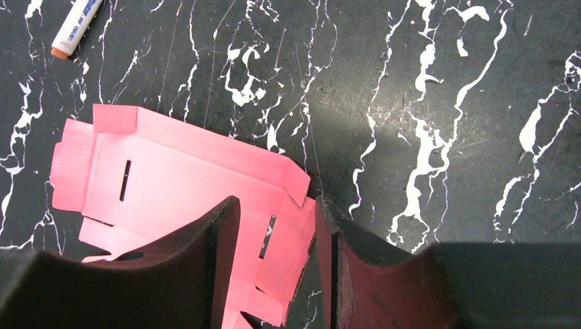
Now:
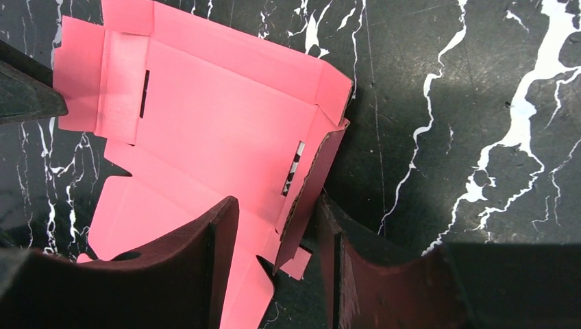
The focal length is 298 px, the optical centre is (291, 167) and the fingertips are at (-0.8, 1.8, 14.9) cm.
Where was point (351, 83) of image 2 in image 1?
[307, 175]
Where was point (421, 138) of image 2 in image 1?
[354, 212]
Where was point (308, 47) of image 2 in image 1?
[269, 147]
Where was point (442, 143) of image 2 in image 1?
[368, 215]
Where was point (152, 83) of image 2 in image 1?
[133, 171]
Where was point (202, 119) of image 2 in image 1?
[181, 200]
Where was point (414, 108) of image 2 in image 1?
[348, 191]
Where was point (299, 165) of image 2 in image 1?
[273, 232]
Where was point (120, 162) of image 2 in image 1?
[97, 242]
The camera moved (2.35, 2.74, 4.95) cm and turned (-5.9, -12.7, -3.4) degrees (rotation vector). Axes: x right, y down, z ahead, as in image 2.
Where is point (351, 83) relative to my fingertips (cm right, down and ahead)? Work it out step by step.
In image 1: (307, 175)
Lens distortion: small
With the camera's turn undone = (307, 175) rotated by (5.9, 12.7, 3.4) degrees = (376, 147)
Parallax in y = 147 - 83 = 64 px
Pixels from centre = 147 - 167 = -20 px
Depth = (focal length * move down - pixels from centre * move ahead) / parallax = (298 * 2.74 - (-20) * 4.95) / 64 = (816.52 - (-99)) / 64 = 915.52 / 64 = 14.3 cm
Right of the camera = (x - centre x) * depth / focal length = (351 - 291) * 14.3 / 298 = 2.9 cm
Down from the camera = (y - centre y) * depth / focal length = (83 - 167) * 14.3 / 298 = -4.0 cm
Offset = (right, down, depth) - fingertips = (2.9, -4.0, 14.3) - (-0.8, 1.8, 14.9) = (3.7, -5.8, -0.6) cm
Between the fingers? no
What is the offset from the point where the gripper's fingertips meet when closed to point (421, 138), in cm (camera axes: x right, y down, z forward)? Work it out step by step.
In image 1: (354, 212)
Lens distortion: small
With the camera's turn undone = (354, 212) rotated by (5.9, 12.7, 3.4) degrees = (424, 189)
Parallax in y = 189 - 138 = 51 px
Pixels from centre = 189 - 167 = 22 px
Depth = (focal length * move down - pixels from centre * move ahead) / parallax = (298 * 2.74 - 22 * 4.95) / 51 = (816.52 - 108.9) / 51 = 707.62 / 51 = 13.9 cm
Right of the camera = (x - centre x) * depth / focal length = (421 - 291) * 13.9 / 298 = 6.1 cm
Down from the camera = (y - centre y) * depth / focal length = (138 - 167) * 13.9 / 298 = -1.4 cm
Offset = (right, down, depth) - fingertips = (6.1, -1.4, 13.9) - (-0.8, 1.8, 14.9) = (6.9, -3.2, -1.0) cm
Between the fingers? no
